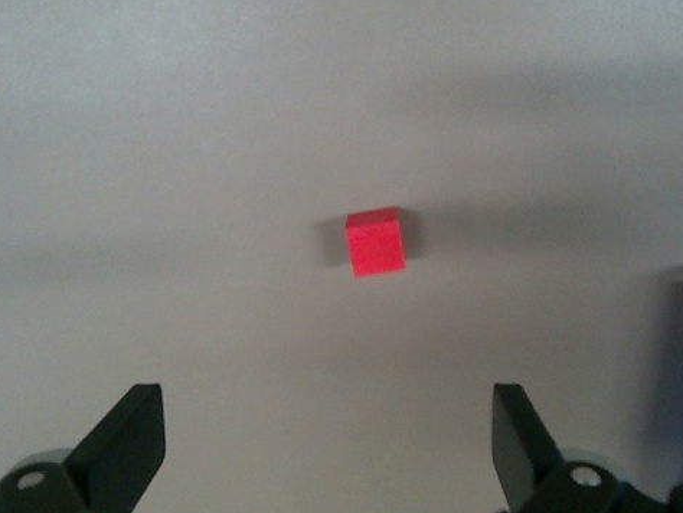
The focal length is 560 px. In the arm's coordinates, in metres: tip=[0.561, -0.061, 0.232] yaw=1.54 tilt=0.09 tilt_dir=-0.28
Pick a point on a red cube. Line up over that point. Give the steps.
Red cube: at (376, 244)
Where the gripper would land: (356, 249)
Error right in the picture: about 0.014 m
Error up in the picture: about 0.003 m
Picture right, in the arm's axes = (cos(yaw), sin(yaw)) = (cos(1.54), sin(1.54)) = (0.031, 1.000)
Picture up, in the arm's axes = (-sin(yaw), cos(yaw)) = (-1.000, 0.031)
Move = error right * picture right + error up * picture up = 0.014 * (0.031, 1.000) + 0.003 * (-1.000, 0.031) = (-0.003, 0.014) m
New position = tip + move = (0.561, -0.061) + (-0.003, 0.014) = (0.558, -0.047) m
Distance to move = sqrt((-0.003)^2 + 0.014^2) = 0.014 m
Lined up before moving (within 0.02 m)? 0.014 < 0.02, so yes
